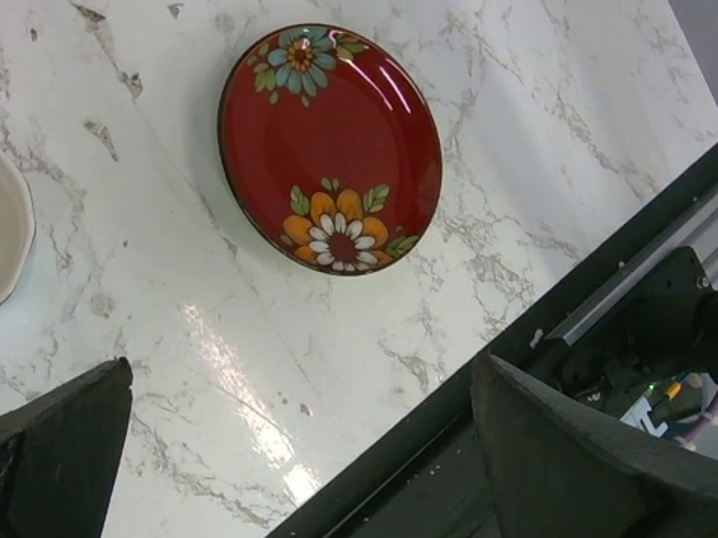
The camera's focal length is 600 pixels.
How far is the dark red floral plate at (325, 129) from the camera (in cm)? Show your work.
Real size ≈ 15.7 cm
Edges: (263, 38), (396, 259)
Size in pixels = sqrt((396 - 263)^2 + (259 - 38)^2) = 258 px
Depth = focal length * real size / size in pixels = 600 * 15.7 / 258 = 36.5 cm
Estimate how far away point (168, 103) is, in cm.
35.5
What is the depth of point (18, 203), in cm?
22.1
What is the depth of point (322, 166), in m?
0.376
